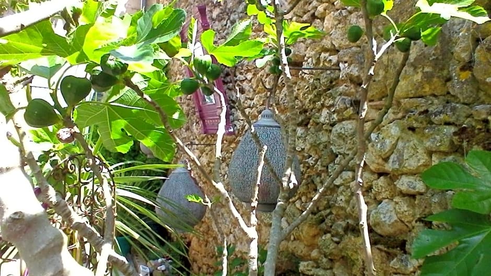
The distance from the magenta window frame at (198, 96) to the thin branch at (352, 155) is 8.1 feet.
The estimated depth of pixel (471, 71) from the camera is 6.9 feet.
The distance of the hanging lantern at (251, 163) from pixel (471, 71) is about 2.9 feet.
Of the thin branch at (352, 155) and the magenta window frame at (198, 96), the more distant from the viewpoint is the magenta window frame.
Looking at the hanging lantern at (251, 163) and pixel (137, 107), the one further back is the hanging lantern at (251, 163).
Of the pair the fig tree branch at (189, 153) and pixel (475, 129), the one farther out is pixel (475, 129).
